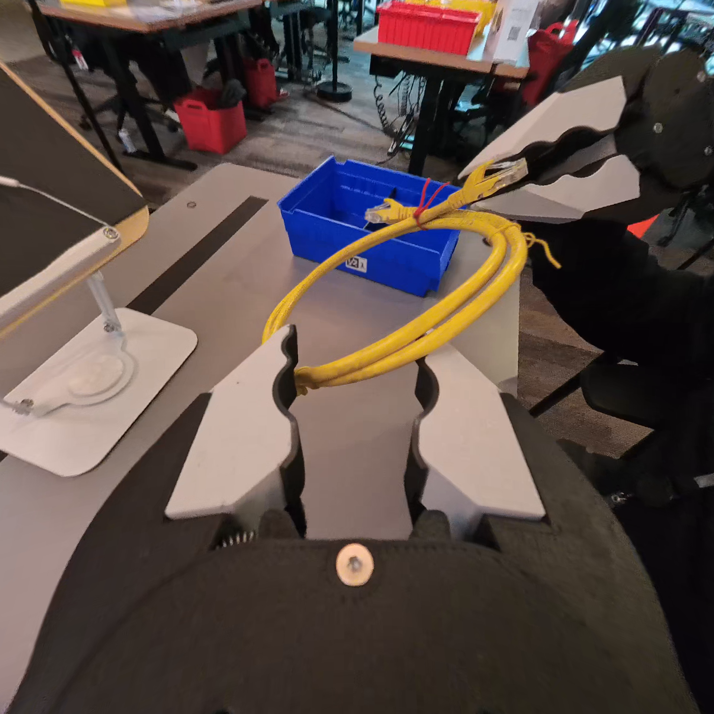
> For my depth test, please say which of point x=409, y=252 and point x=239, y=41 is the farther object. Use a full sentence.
In terms of distance to the camera, between point x=409, y=252 and point x=239, y=41 the larger belongs to point x=239, y=41.
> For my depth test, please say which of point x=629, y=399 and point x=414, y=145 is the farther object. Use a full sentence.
In terms of distance to the camera, between point x=629, y=399 and point x=414, y=145 the larger belongs to point x=414, y=145.
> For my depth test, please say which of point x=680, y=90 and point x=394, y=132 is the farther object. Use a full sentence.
In terms of distance to the camera, between point x=680, y=90 and point x=394, y=132 the larger belongs to point x=394, y=132.
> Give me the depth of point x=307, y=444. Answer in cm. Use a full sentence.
From the lens, point x=307, y=444 is about 37.5 centimetres away.
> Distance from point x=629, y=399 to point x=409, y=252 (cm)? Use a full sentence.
From point x=409, y=252 to point x=629, y=399 it is 34.1 centimetres.
